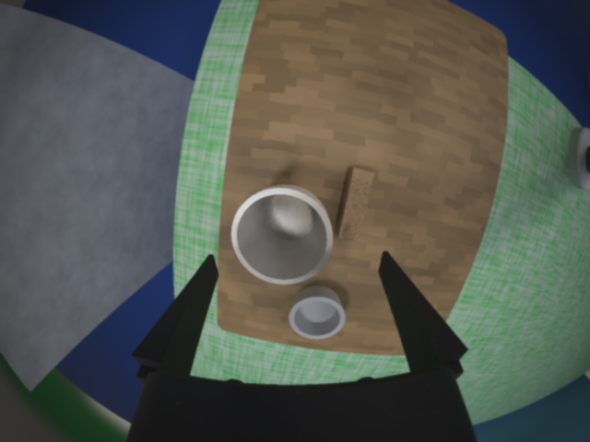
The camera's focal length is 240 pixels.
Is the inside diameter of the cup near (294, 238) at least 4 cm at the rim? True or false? true
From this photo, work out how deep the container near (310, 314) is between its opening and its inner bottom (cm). approximately 2 cm
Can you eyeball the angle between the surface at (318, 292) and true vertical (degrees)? approximately 7°
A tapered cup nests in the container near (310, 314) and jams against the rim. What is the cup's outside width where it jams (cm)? approximately 4 cm
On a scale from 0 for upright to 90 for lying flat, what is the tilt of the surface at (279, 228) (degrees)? approximately 90°
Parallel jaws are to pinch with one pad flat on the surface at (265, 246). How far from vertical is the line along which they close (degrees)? approximately 81°
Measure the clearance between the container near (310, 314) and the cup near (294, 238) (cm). approximately 4 cm
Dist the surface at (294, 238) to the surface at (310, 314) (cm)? approximately 8 cm
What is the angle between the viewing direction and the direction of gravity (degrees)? approximately 16°
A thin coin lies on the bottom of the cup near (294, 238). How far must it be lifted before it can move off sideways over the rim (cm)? approximately 6 cm
